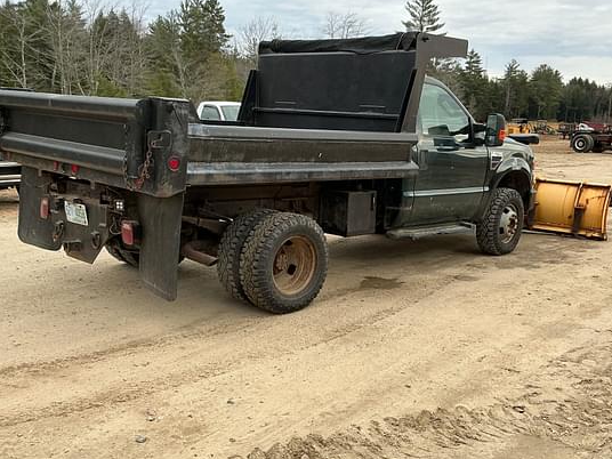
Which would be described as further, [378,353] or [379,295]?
[379,295]

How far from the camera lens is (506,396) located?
4.33 metres

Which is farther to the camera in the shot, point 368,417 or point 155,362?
point 155,362

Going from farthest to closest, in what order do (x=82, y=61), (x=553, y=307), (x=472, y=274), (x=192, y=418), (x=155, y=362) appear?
(x=82, y=61) > (x=472, y=274) > (x=553, y=307) > (x=155, y=362) > (x=192, y=418)

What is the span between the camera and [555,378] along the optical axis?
4.63 metres

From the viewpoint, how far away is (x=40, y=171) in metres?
5.90

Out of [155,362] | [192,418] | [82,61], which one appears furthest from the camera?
[82,61]

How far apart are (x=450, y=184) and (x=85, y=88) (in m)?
30.4

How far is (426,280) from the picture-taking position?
23.6 ft

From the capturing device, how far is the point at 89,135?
504 cm

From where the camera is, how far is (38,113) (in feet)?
18.3

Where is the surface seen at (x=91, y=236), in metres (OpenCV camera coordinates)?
(-1.68, 0.06, 5.43)

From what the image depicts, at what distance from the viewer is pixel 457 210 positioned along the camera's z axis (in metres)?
7.62

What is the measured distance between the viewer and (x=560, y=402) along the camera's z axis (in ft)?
14.0

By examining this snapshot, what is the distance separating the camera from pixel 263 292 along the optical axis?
18.1 feet

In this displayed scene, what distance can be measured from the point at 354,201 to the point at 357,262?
1545 mm

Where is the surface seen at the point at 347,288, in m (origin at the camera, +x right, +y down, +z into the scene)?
(0.41, 0.58, 6.78)

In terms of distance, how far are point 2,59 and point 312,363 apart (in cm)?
3613

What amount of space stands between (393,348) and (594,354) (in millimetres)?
1483

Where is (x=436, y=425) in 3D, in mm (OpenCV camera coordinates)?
(745, 1116, 3936)

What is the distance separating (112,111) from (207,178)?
775 mm

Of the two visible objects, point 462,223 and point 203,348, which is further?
point 462,223

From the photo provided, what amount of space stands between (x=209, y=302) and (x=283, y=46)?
128 inches
